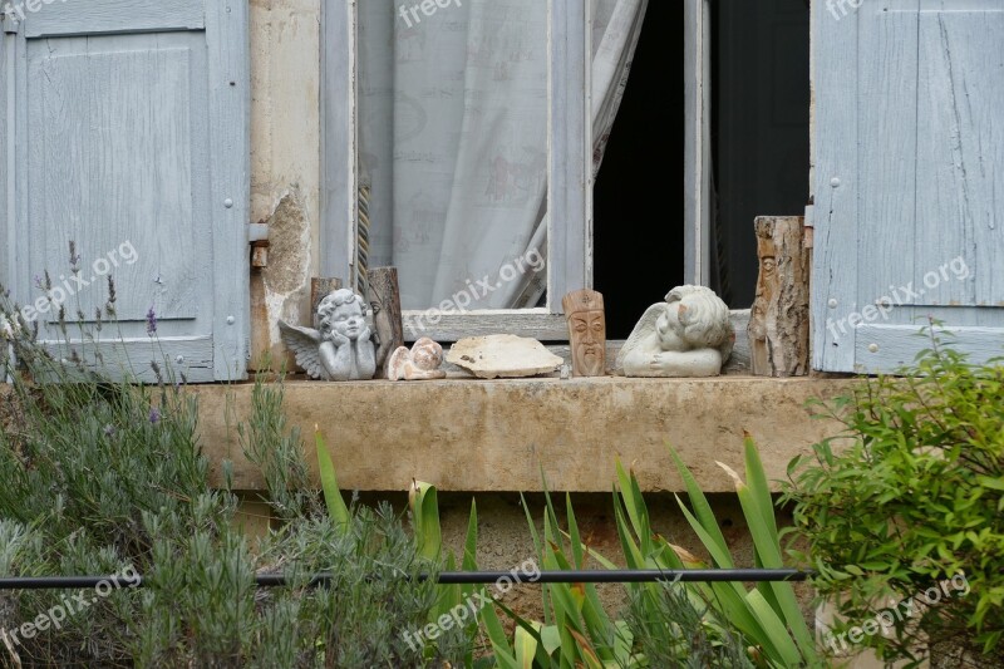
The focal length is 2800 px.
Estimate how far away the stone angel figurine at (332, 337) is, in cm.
853.1
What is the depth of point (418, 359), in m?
8.555
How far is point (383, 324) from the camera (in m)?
8.734
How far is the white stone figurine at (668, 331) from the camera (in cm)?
819.5
